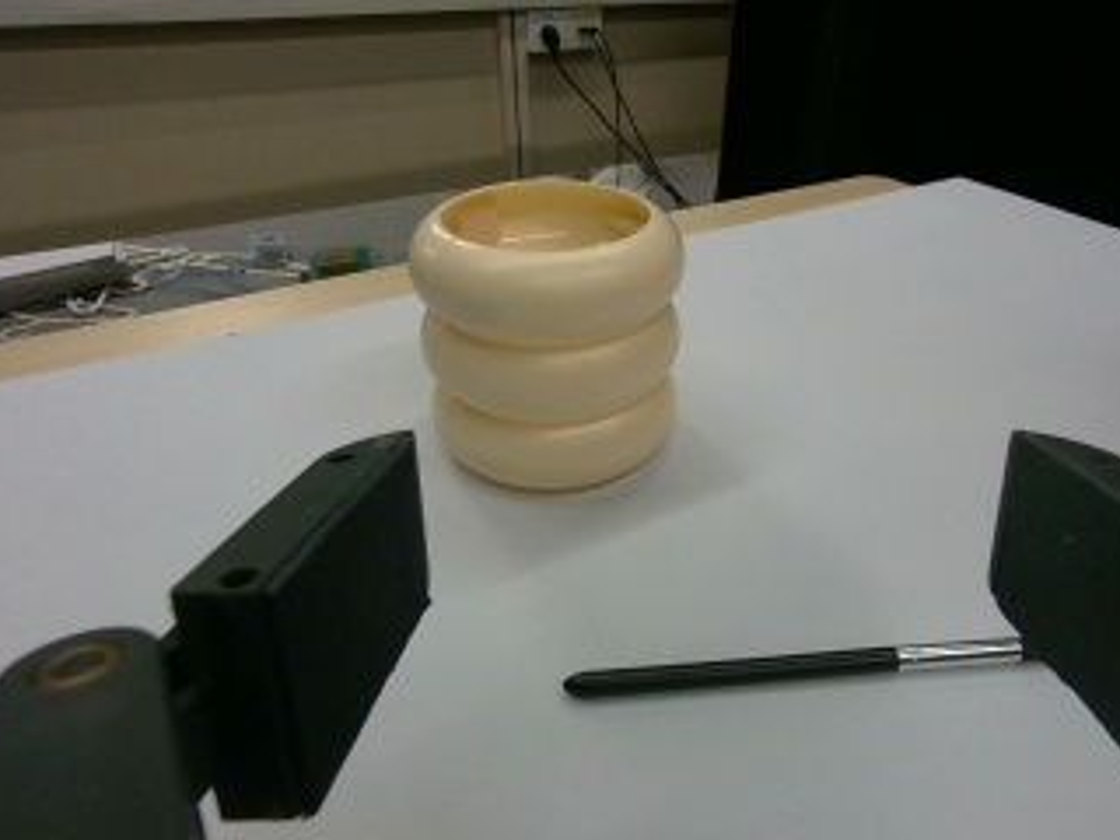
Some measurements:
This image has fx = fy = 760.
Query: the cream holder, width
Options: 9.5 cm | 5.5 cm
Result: 9.5 cm
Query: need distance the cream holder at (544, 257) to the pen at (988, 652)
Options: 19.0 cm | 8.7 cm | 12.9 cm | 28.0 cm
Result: 19.0 cm
